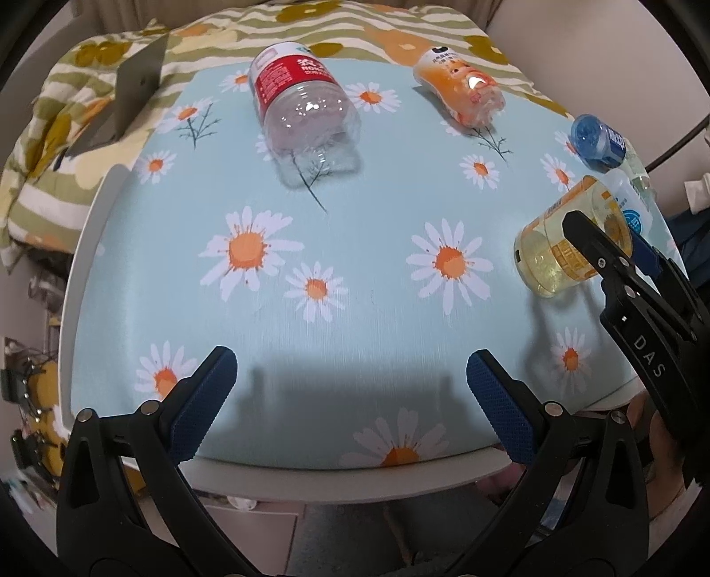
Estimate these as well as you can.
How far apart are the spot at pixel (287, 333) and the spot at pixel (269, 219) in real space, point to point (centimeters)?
Close to 7.6 cm.
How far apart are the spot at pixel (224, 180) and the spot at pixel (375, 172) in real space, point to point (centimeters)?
Close to 11.4 cm.
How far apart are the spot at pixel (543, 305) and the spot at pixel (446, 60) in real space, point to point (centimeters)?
Close to 23.9 cm.
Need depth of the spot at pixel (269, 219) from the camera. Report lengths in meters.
0.174 m or so.
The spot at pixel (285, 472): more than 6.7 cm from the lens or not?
Yes
